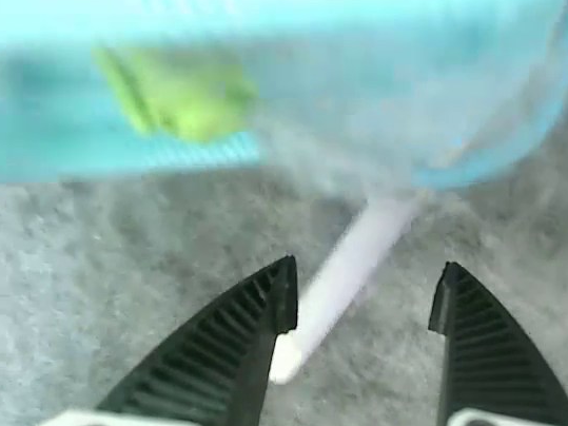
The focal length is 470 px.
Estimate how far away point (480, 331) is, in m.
0.10
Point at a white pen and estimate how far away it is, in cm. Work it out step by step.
Position in the image: (343, 272)
Opposite edges: (318, 270), (354, 296)
Apparent size = √((354 − 318)² + (296 − 270)²) = 44 px
Actual size ≈ 1.4 cm
Depth = focal length × actual size / apparent size = 470 × 1.4 / 44 = 15.0 cm
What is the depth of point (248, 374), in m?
0.09
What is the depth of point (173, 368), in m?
0.09
